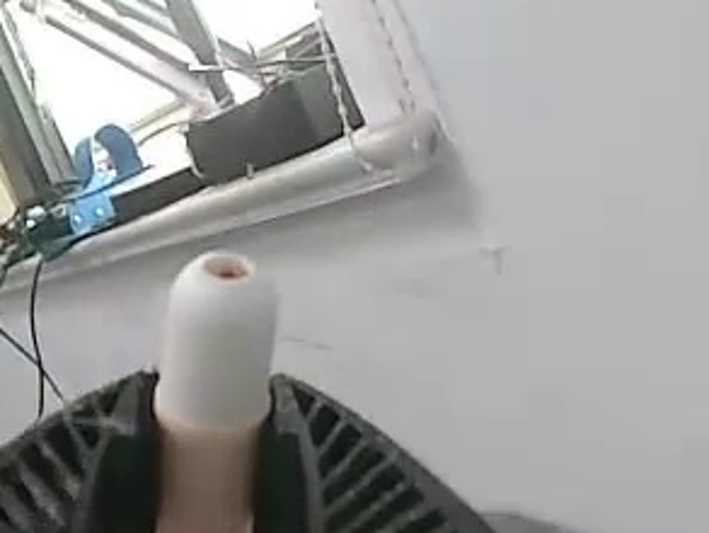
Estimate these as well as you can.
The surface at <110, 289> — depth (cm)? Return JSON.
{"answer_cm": 113.5}
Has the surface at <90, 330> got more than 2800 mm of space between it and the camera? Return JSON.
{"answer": false}
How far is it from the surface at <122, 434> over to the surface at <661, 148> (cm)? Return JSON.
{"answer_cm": 47.6}
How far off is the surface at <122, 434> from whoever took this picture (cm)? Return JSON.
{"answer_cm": 11.5}
